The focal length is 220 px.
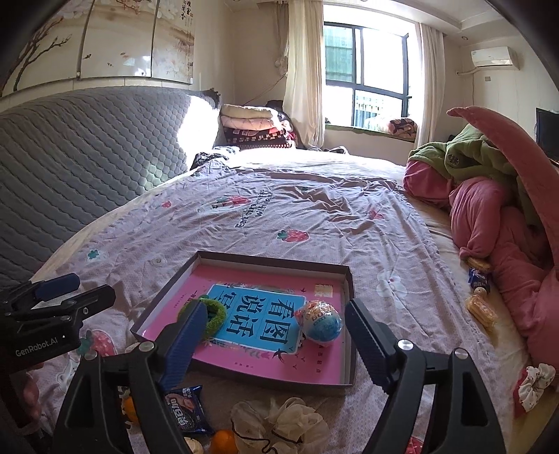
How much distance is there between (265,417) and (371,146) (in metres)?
2.992

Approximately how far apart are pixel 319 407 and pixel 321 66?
2.880 metres

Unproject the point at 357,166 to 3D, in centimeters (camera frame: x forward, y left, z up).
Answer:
(116.6, -47.8, 47.1)

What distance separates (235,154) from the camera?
1.441 meters

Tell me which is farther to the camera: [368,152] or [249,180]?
[368,152]

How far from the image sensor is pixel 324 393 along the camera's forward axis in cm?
19.8

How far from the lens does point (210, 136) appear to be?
4.886 ft

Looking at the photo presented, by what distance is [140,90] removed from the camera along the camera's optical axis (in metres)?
0.762

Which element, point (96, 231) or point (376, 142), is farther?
point (376, 142)

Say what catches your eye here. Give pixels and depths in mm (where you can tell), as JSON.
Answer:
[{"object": "shallow dark box", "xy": [326, 362], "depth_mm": 238}, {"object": "cream scrunchie", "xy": [283, 424], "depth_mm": 141}, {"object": "blue-and-white toy egg", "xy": [320, 323], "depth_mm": 244}, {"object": "floral scrunchie", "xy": [535, 382]}, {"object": "blue snack packet", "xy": [185, 409], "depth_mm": 168}, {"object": "green fuzzy ring", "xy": [217, 314]}]

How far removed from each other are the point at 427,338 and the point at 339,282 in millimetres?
190

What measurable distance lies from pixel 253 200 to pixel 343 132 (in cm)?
237.4

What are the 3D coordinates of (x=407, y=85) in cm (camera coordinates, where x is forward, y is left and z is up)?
(226.6, -210.6, 257.3)

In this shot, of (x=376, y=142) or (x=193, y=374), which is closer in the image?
(x=193, y=374)

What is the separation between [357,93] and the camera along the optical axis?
261.8cm

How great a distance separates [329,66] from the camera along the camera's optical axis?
2.438 m

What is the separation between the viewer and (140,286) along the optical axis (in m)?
0.360

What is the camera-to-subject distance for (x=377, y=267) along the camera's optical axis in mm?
406
